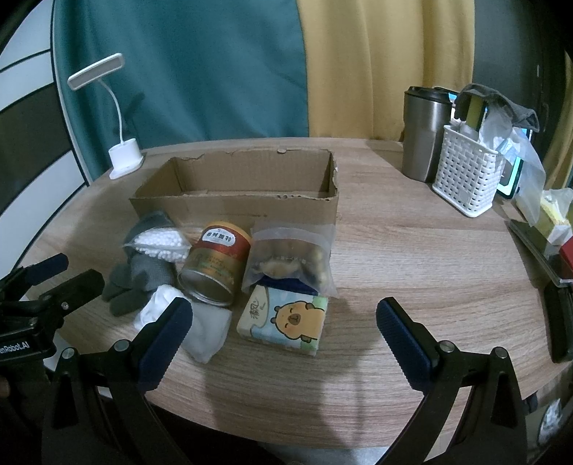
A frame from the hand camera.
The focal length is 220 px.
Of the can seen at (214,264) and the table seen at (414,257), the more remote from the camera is the table.
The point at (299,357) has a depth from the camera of 16 cm.
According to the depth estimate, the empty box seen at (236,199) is 21 cm from the camera.
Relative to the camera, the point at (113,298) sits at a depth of 20 cm.
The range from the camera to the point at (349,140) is 51 cm.
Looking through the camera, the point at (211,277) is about 17 cm away.
